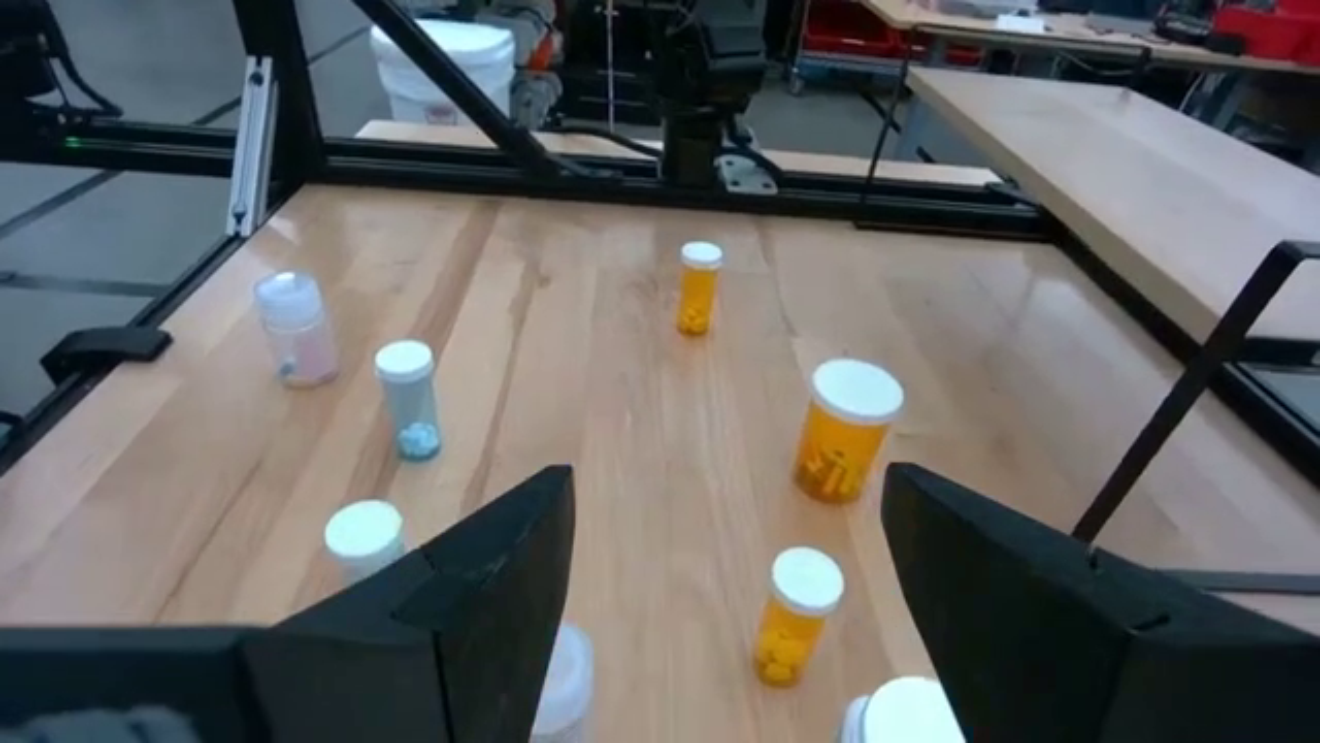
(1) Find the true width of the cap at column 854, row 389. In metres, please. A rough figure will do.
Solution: 0.04 m
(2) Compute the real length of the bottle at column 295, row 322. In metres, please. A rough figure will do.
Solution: 0.07 m
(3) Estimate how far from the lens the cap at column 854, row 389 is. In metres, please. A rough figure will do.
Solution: 0.33 m
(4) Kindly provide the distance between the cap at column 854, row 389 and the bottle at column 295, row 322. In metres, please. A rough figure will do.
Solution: 0.30 m
